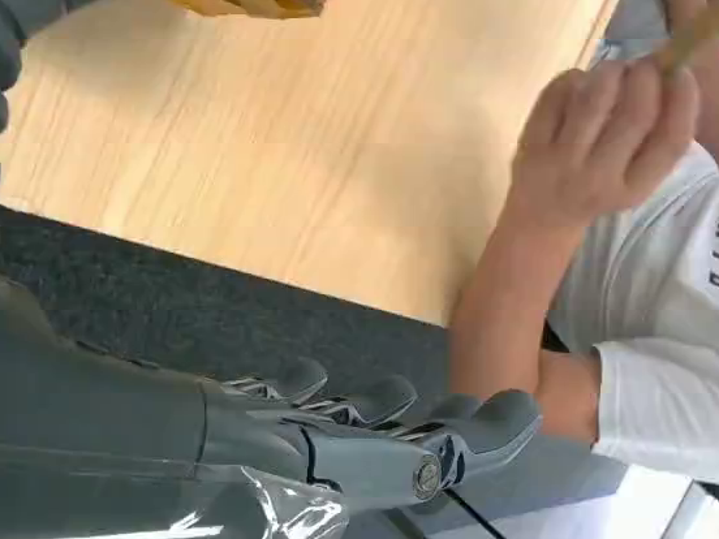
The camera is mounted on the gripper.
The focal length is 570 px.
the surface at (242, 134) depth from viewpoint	35.2cm
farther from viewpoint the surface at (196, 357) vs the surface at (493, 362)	The surface at (196, 357)
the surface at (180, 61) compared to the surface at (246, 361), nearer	The surface at (180, 61)
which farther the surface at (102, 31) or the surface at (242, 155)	The surface at (242, 155)
